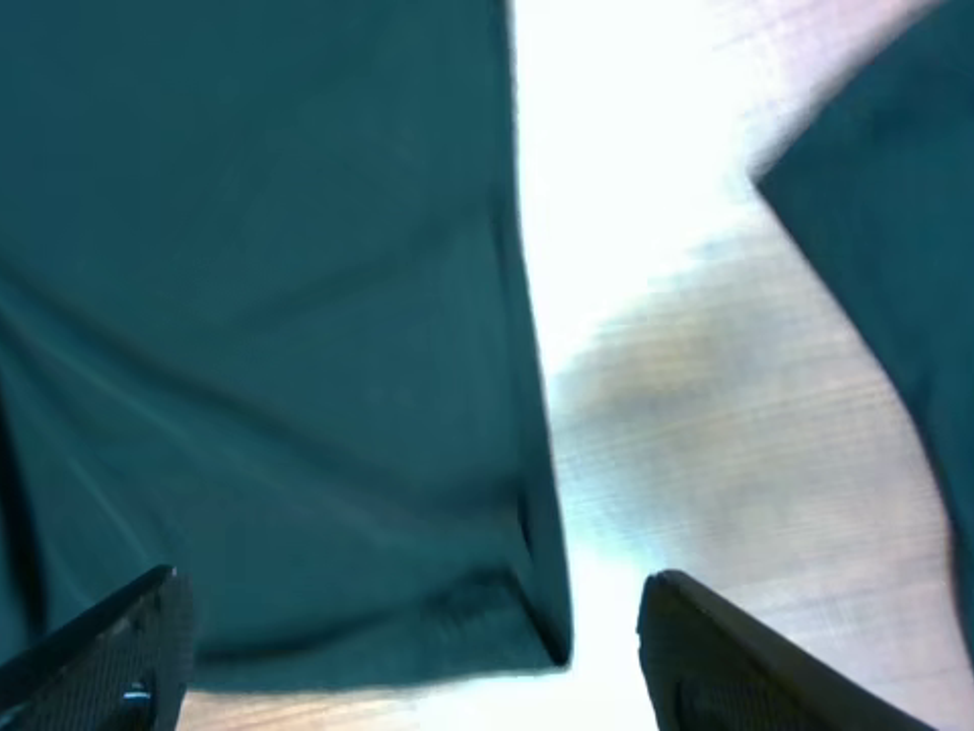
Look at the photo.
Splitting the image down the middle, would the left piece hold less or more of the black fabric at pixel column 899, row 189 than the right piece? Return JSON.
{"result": "less"}
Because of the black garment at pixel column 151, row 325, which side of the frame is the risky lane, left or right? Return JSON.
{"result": "left"}
